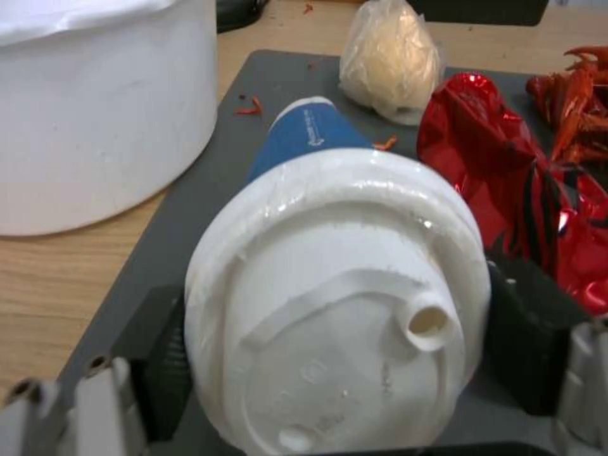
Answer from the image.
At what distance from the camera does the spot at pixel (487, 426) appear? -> About 12.6cm
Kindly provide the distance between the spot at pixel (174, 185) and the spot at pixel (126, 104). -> About 7.0cm
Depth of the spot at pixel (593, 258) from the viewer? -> About 10.7cm
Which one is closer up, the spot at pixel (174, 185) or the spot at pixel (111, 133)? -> The spot at pixel (111, 133)
